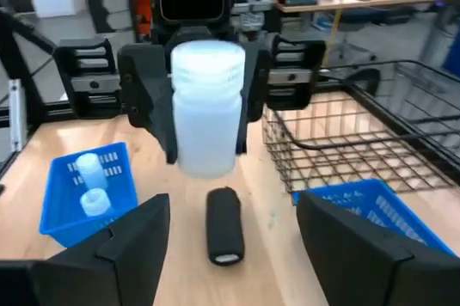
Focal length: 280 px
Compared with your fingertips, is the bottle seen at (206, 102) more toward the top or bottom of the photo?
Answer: Top
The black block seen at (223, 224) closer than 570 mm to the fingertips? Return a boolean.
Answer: True
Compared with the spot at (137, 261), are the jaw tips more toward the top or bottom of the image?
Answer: Top
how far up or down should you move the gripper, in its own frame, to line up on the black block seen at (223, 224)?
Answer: 140 mm down
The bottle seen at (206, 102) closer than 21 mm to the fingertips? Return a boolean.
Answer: False
